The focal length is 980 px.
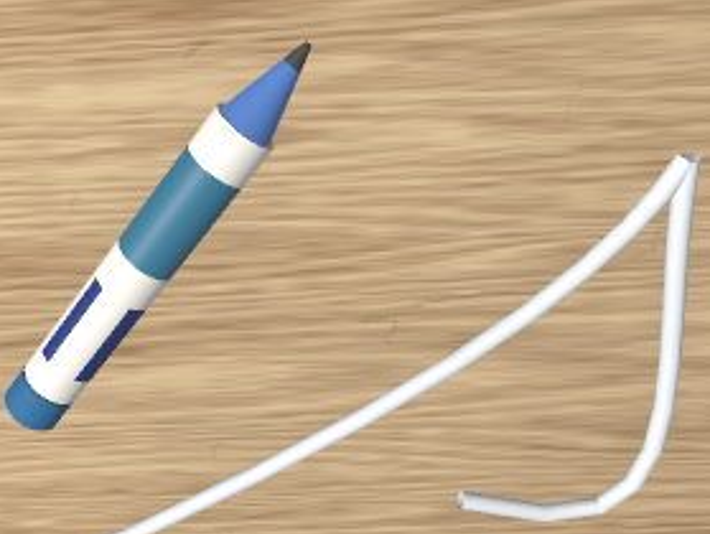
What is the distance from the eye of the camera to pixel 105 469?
0.816 ft

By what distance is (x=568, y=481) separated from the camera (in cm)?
26.9

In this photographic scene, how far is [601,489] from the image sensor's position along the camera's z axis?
0.272 meters

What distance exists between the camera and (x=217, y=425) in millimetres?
246

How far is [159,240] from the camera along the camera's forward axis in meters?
0.203

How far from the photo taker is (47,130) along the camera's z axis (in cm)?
20.4

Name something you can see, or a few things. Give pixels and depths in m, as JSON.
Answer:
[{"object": "marker", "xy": [153, 245], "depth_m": 0.204}]

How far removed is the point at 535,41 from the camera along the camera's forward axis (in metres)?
0.210

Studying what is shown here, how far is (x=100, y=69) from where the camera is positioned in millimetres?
199
